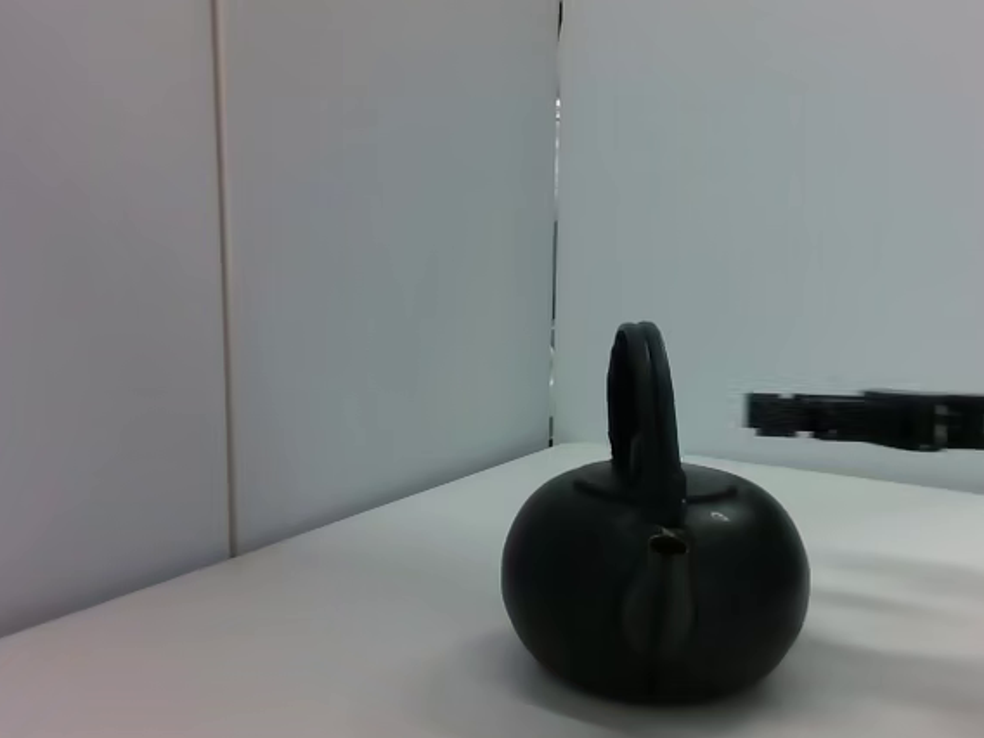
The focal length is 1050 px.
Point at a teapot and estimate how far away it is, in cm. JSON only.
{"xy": [657, 584], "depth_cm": 40.4}
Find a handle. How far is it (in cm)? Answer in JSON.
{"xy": [645, 404], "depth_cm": 41.2}
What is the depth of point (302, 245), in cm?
66.9
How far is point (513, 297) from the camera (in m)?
0.901
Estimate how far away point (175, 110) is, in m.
0.573
